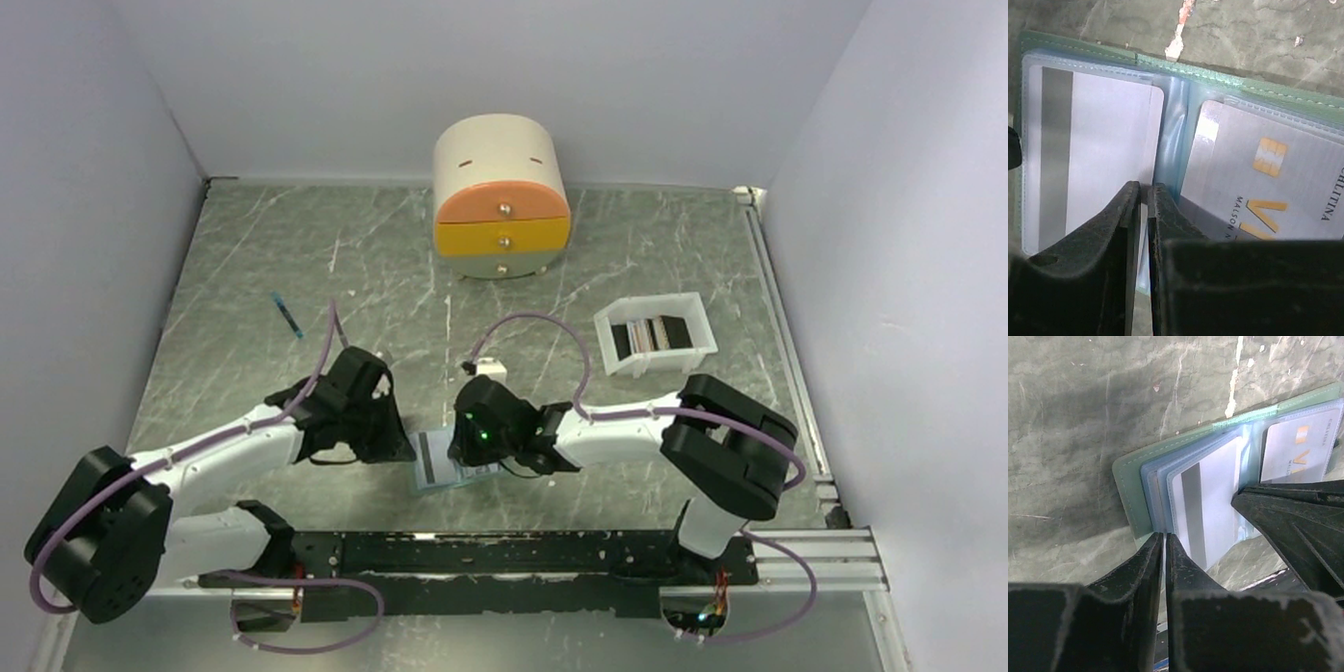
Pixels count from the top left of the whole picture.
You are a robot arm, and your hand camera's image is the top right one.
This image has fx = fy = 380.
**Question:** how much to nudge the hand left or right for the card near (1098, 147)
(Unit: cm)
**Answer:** left by 2.1 centimeters

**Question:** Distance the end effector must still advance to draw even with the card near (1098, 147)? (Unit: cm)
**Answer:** approximately 1.3 centimeters

